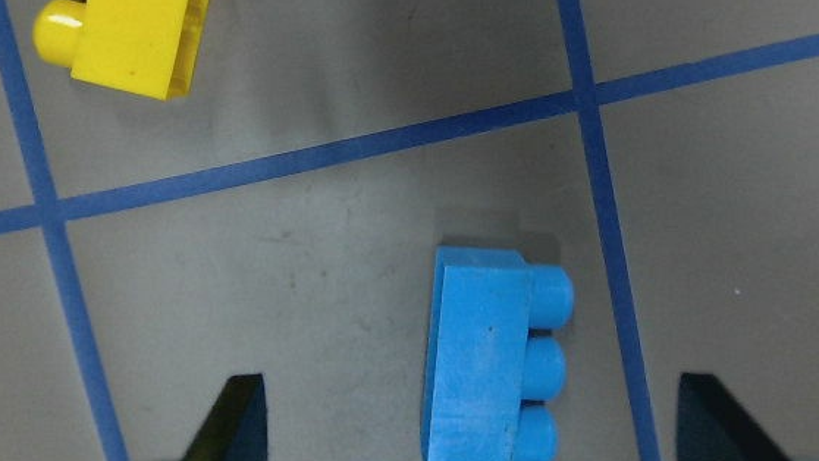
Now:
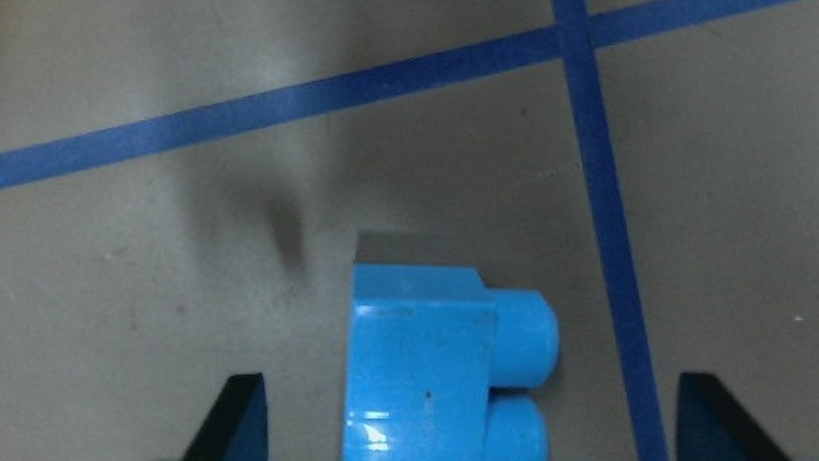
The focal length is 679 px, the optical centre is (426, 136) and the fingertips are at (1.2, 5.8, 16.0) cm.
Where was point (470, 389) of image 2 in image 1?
[517, 327]
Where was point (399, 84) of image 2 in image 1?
[471, 127]
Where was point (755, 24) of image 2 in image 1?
[706, 91]
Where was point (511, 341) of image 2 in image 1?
[543, 297]
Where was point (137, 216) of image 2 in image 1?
[298, 211]
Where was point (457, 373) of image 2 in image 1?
[508, 316]
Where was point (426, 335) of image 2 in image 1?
[489, 290]
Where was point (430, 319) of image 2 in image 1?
[491, 279]
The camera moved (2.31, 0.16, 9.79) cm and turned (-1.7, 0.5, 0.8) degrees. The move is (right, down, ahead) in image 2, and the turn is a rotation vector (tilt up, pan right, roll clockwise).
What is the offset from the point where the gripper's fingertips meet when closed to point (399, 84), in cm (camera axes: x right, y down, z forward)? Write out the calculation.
Same point in image 1: (471, 127)
Lens distortion: small
With the camera's turn undone = (471, 127) rotated by (1.7, -0.5, -0.8) degrees = (465, 106)
Disparity in x = 465 - 399 = 66 px
Pixels from centre = 465 - 426 = 39 px
Depth = (focal length · move right - pixels from centre · move ahead) / disparity = (679 · 2.31 - 39 · 9.79) / 66 = (1568.49 - 381.81) / 66 = 1186.68 / 66 = 18.0 cm
Right of the camera = (x - centre x) · depth / focal length = (399 - 426) · 18.0 / 679 = -0.7 cm
Down from the camera = (y - centre y) · depth / focal length = (84 - 136) · 18.0 / 679 = -1.4 cm
Offset = (right, down, depth) - fingertips = (-0.7, -1.4, 18.0) - (1.2, 5.8, 16.0) = (-1.9, -7.2, 2.0) cm
Between the fingers? no
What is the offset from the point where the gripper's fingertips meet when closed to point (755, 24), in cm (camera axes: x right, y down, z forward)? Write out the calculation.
Same point in image 1: (706, 91)
Lens distortion: small
With the camera's turn undone = (706, 91) rotated by (1.7, -0.5, -0.8) degrees = (699, 67)
Disparity in x = 699 - 755 = -56 px
Pixels from centre = 699 - 426 = 273 px
Depth = (focal length · move right - pixels from centre · move ahead) / disparity = (679 · 2.31 - 273 · 9.79) / (-56) = (1568.49 - 2672.67) / (-56) = -1104.18 / (-56) = 19.7 cm
Right of the camera = (x - centre x) · depth / focal length = (755 - 426) · 19.7 / 679 = 9.5 cm
Down from the camera = (y - centre y) · depth / focal length = (24 - 136) · 19.7 / 679 = -3.2 cm
Offset = (right, down, depth) - fingertips = (9.5, -3.2, 19.7) - (1.2, 5.8, 16.0) = (8.3, -9.0, 3.7) cm
Between the fingers? no
